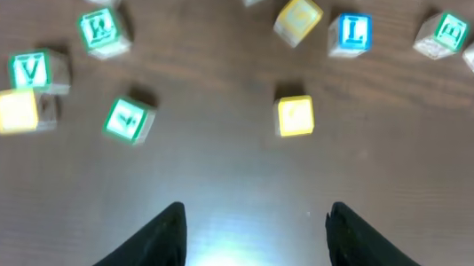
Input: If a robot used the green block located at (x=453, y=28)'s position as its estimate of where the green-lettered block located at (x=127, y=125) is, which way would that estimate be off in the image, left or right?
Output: right
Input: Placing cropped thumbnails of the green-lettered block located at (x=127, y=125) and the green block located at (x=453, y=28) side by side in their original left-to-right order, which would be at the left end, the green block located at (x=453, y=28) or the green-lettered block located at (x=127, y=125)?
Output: the green-lettered block
